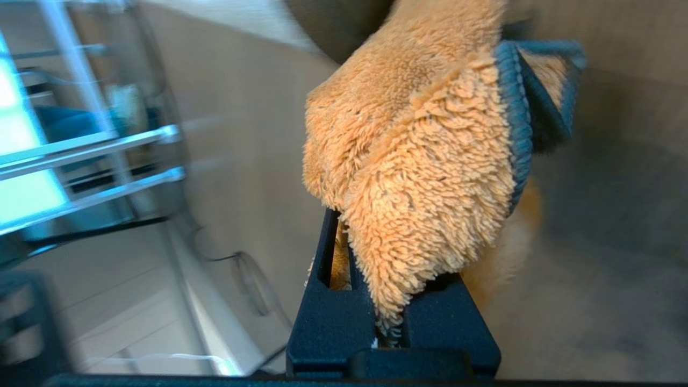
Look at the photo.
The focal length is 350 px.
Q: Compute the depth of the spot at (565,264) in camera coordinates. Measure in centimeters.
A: about 25.8 centimeters
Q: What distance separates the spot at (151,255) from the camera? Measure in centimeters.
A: about 194.1 centimeters
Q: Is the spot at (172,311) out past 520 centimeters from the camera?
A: no
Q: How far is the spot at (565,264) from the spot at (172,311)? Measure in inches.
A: about 91.8 inches
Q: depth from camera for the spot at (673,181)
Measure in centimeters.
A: about 19.1 centimeters
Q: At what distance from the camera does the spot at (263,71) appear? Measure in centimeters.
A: about 48.7 centimeters
